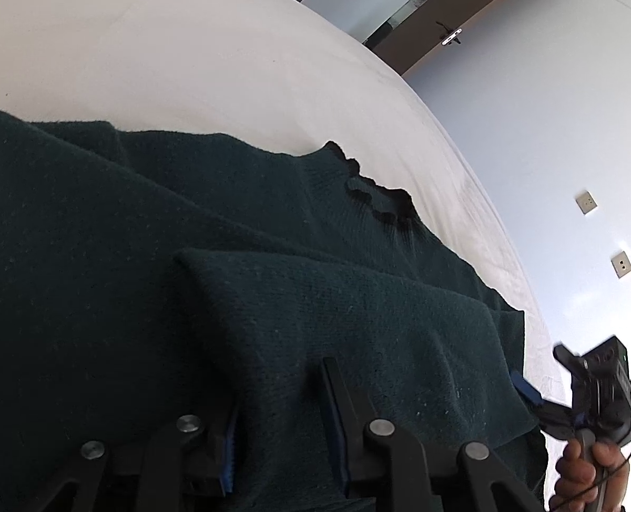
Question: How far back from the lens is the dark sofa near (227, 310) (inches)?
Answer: I don't see the dark sofa anywhere in the frame.

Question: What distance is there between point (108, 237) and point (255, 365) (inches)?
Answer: roughly 2.3 inches

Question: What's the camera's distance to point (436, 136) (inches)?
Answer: roughly 29.1 inches

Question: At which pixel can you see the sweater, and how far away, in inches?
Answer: (72, 286), 2.8 inches

